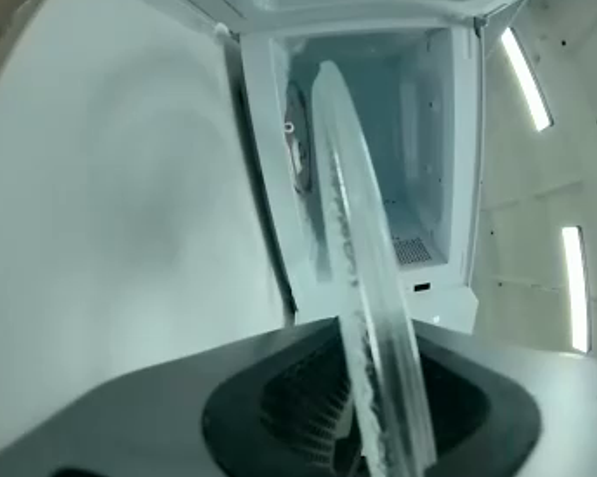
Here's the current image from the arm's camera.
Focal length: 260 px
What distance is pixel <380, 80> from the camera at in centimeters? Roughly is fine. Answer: roughly 40 cm
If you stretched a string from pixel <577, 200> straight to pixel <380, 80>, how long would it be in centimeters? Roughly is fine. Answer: roughly 333 cm
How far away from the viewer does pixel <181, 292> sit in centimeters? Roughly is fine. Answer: roughly 17 cm
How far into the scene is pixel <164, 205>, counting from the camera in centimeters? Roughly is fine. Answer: roughly 15 cm
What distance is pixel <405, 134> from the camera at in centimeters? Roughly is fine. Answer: roughly 43 cm
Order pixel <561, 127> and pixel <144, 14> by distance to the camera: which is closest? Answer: pixel <144, 14>
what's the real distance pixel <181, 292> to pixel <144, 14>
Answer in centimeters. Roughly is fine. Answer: roughly 17 cm
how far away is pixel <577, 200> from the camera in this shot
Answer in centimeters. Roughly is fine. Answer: roughly 191 cm
